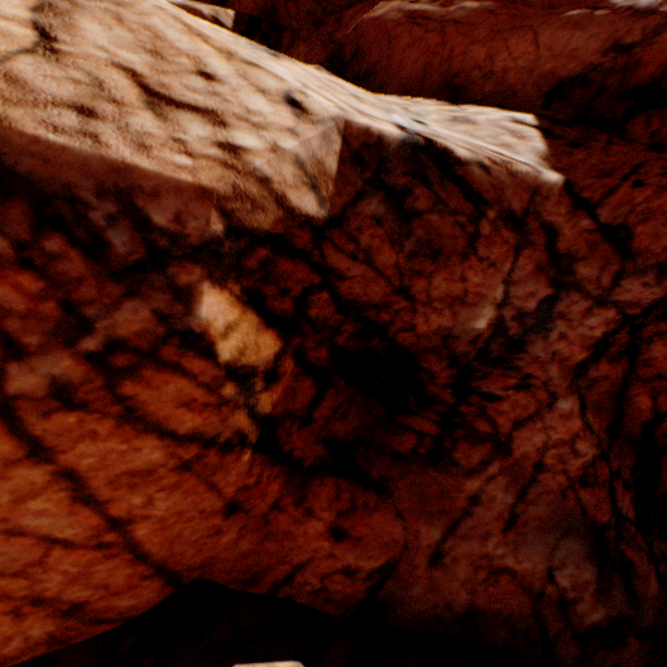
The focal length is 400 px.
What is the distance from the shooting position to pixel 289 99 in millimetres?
4457

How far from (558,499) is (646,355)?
2115mm

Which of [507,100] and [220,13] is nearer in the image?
[507,100]

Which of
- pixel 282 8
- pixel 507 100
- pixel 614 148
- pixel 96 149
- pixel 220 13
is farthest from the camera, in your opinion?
pixel 282 8

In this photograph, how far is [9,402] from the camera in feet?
9.51

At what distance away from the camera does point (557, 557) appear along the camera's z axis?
429cm

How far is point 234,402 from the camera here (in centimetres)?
349

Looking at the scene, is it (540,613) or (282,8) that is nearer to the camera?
(540,613)

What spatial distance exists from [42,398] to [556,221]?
5815 mm

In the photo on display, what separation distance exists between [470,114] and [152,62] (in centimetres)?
457

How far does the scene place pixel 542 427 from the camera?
4.58 metres

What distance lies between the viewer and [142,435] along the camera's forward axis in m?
3.17

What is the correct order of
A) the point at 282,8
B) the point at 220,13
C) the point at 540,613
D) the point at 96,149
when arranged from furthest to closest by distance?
the point at 282,8 → the point at 220,13 → the point at 540,613 → the point at 96,149

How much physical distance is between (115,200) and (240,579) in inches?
147

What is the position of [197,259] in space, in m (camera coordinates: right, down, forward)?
(-1.09, -0.58, 3.31)

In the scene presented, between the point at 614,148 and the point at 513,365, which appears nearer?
the point at 513,365

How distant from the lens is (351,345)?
14.9 feet

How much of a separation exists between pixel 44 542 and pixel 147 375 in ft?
5.39

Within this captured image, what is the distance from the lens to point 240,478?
374cm

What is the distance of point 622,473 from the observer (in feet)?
16.0

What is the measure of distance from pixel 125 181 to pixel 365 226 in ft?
7.78

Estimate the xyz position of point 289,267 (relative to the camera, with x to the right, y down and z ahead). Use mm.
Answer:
(-418, -625, 3946)

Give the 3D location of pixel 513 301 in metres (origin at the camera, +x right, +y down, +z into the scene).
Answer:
(2.15, -0.37, 4.85)
